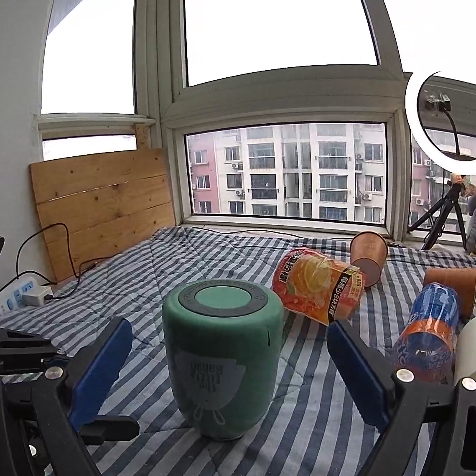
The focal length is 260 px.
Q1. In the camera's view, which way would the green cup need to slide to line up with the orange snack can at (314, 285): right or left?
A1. right

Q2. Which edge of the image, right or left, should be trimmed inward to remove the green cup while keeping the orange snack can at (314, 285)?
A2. left

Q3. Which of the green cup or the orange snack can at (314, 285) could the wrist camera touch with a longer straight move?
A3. the orange snack can

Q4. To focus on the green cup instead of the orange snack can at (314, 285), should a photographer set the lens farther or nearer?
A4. nearer

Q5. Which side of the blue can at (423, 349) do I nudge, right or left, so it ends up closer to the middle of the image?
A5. right

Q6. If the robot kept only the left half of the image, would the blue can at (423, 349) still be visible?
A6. no

